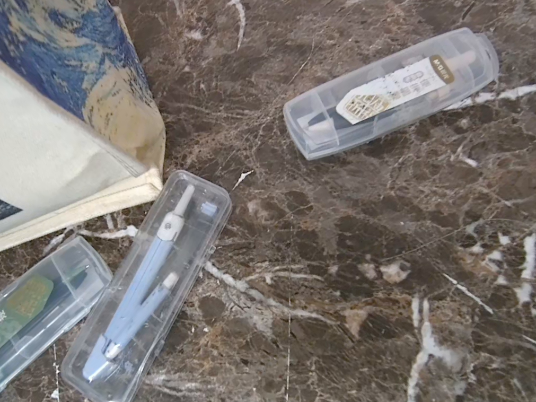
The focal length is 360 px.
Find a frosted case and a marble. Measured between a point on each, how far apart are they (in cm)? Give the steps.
Frosted case: at (118, 344), depth ≈ 20.8 cm
Marble: at (485, 276), depth ≈ 20.1 cm
Offset in the image plane ≈ 21.3 cm
Depth offset = 20.8 - 20.1 = 0.7 cm
Total distance = sqrt(offset in the image plane^2 + depth offset^2) = sqrt(21.3^2 + 0.7^2) = 21.3 cm
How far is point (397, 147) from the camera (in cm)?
23.3
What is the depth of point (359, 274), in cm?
21.3
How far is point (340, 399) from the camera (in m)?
0.195
